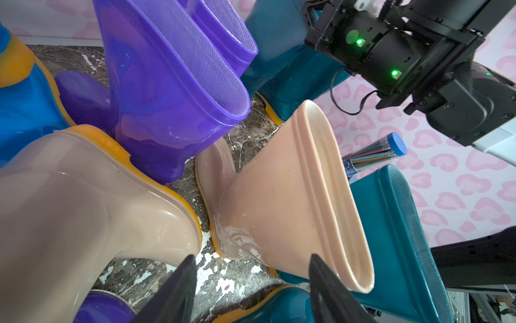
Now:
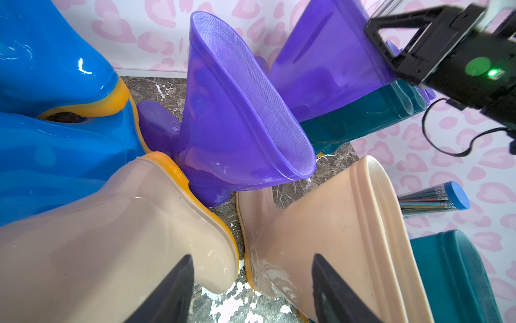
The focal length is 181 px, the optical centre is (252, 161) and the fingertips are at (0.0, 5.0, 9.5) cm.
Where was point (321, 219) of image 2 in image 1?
[270, 170]
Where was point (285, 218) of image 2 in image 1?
[240, 179]
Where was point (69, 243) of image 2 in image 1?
out of view
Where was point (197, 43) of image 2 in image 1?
out of view
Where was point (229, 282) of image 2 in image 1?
[195, 255]
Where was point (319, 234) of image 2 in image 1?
[269, 184]
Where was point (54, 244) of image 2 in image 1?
out of view
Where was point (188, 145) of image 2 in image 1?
[119, 112]
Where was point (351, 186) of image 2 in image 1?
[293, 130]
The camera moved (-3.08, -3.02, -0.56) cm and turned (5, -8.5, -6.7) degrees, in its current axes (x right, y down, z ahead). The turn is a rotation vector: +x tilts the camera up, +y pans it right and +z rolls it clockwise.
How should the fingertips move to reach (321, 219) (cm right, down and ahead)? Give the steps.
In image 1: (270, 170)
Lens distortion: small, but non-square pixels can throw off triangulation
Depth ≈ 20.7 cm
Right of the camera ≈ 8.0 cm
Down from the camera ≈ 6.3 cm
Offset = (right, down, depth) - fingertips = (8.0, 6.3, 20.7) - (0.0, 5.0, 9.5) = (8.0, 1.3, 11.2) cm
Between the fingers? no
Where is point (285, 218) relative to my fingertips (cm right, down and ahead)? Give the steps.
In image 1: (240, 179)
Lens distortion: small, but non-square pixels can throw off triangulation
Depth ≈ 26.8 cm
Right of the camera ≈ 4.9 cm
Down from the camera ≈ 8.0 cm
Offset = (right, down, depth) - fingertips = (4.9, 8.0, 26.8) - (0.0, 5.0, 9.5) = (4.9, 3.0, 17.3) cm
Between the fingers? no
